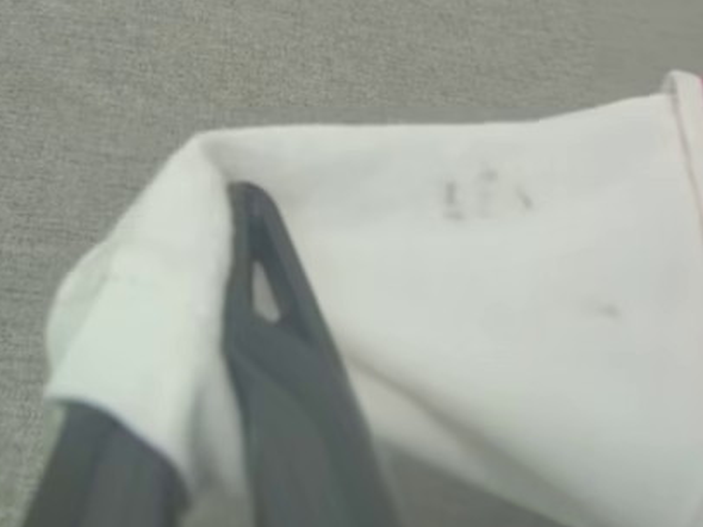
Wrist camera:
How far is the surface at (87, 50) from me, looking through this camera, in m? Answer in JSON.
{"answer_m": 0.259}
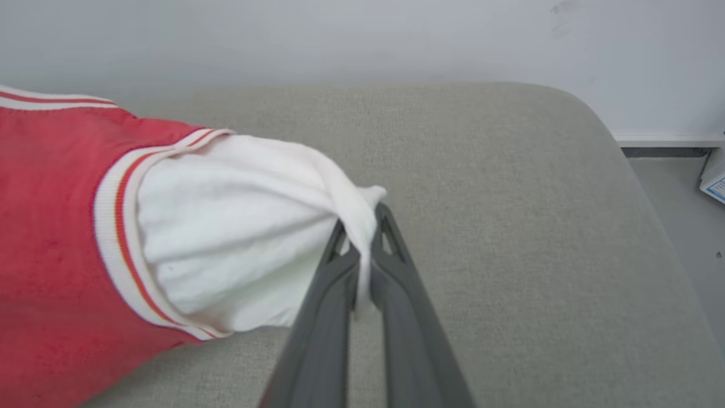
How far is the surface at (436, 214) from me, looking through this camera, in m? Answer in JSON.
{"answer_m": 0.299}
